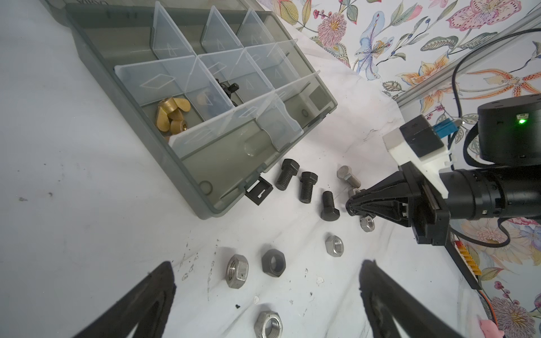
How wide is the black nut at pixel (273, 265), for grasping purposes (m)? 0.026
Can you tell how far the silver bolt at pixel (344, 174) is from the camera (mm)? 340
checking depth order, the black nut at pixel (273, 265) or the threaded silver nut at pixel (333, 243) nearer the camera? black nut
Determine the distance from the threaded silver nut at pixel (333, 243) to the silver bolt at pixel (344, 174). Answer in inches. 4.9
